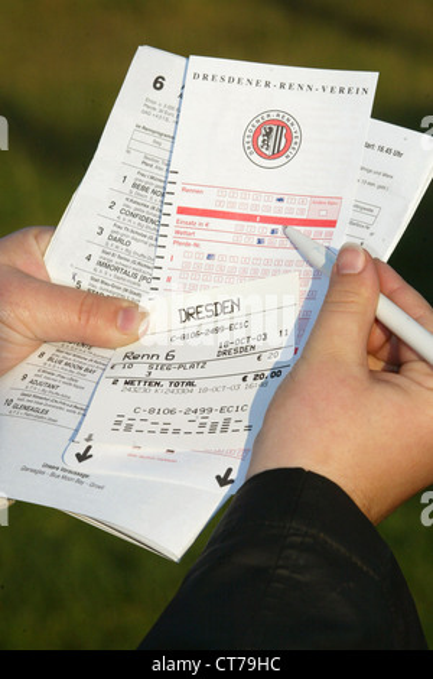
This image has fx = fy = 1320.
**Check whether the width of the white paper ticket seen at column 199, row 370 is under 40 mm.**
No.

